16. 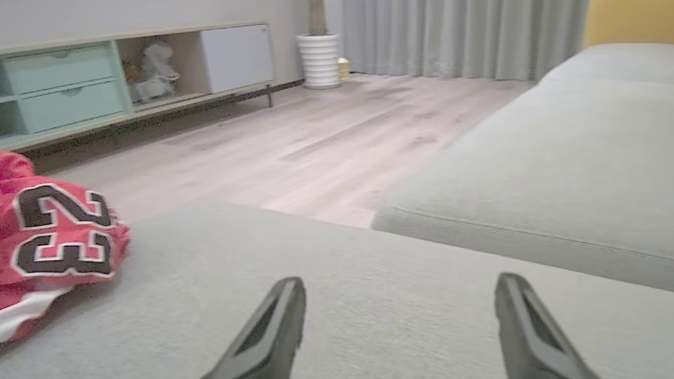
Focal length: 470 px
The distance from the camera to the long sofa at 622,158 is 2.3 ft.
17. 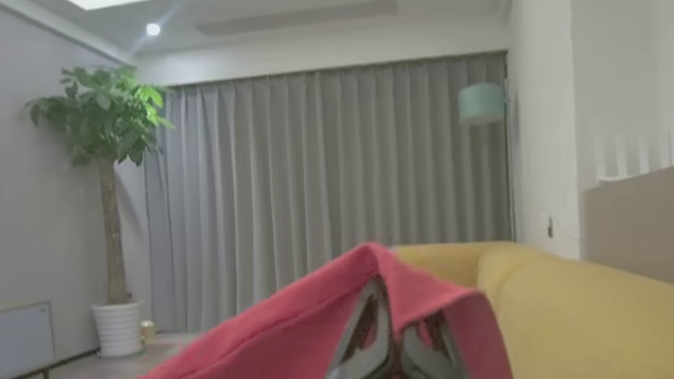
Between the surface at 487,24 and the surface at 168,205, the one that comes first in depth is the surface at 487,24.
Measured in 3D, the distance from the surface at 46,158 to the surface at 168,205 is 3.5 ft.
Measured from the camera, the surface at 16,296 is 9.7 ft away.
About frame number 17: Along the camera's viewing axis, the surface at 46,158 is 10.9 ft out.
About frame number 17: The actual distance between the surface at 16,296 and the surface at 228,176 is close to 5.6 ft.
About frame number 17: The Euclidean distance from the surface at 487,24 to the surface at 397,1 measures 2.4 ft.
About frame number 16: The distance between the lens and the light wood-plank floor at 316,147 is 7.3 ft.
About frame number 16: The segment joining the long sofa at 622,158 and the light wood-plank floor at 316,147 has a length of 5.4 ft.
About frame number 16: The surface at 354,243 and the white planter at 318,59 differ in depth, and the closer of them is the surface at 354,243.
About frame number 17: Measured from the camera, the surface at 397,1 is 11.7 ft away.
